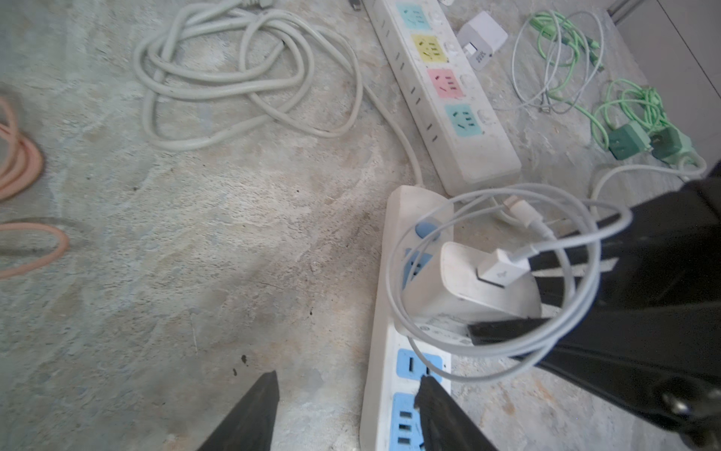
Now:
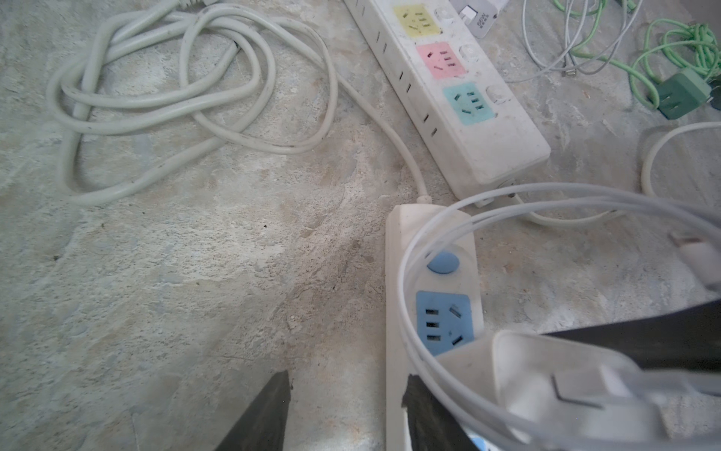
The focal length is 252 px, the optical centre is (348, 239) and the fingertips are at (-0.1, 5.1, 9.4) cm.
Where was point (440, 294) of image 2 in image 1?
[422, 253]
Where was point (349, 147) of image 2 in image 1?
[366, 140]
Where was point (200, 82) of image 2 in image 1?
[256, 68]
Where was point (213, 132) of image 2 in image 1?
[265, 110]
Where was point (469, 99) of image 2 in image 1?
[464, 117]
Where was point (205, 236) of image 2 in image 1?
[251, 191]
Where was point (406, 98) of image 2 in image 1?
[414, 109]
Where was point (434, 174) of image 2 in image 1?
[431, 173]
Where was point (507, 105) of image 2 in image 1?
[493, 126]
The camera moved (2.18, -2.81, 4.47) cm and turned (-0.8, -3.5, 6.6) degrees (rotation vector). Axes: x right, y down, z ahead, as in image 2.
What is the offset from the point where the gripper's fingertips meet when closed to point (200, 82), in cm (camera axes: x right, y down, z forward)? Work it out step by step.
In image 1: (256, 68)
Lens distortion: small
Corrected for the turn = (256, 68) rotated by (0.8, 3.5, -6.6) degrees = (253, 77)
Parallax in x = 253 - 200 = 53 px
Pixels from centre = 253 - 348 = -95 px
Depth = (focal length * move right - pixels from centre * move ahead) / parallax = (252 * 2.18 - (-95) * 4.47) / 53 = (549.36 - (-424.65)) / 53 = 974.01 / 53 = 18.4 cm
Right of the camera ≈ -10.8 cm
Down from the camera ≈ -10.8 cm
From the fingertips = (right, down, depth) - fingertips = (-10.8, -10.8, 18.4) - (-0.1, 5.1, 9.4) = (-10.7, -15.9, 9.0) cm
Is that point where the fingertips would close? no
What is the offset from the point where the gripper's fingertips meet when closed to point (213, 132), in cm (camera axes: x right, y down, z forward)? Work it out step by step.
In image 1: (265, 110)
Lens distortion: small
Corrected for the turn = (265, 110) rotated by (0.8, 3.5, -6.6) degrees = (267, 118)
Parallax in x = 267 - 213 = 54 px
Pixels from centre = 267 - 348 = -81 px
Depth = (focal length * move right - pixels from centre * move ahead) / parallax = (252 * 2.18 - (-81) * 4.47) / 54 = (549.36 - (-362.07)) / 54 = 911.43 / 54 = 16.9 cm
Right of the camera ≈ -9.1 cm
Down from the camera ≈ -6.7 cm
From the fingertips = (right, down, depth) - fingertips = (-9.1, -6.7, 16.9) - (-0.1, 5.1, 9.4) = (-9.0, -11.8, 7.5) cm
Is that point where the fingertips would close? no
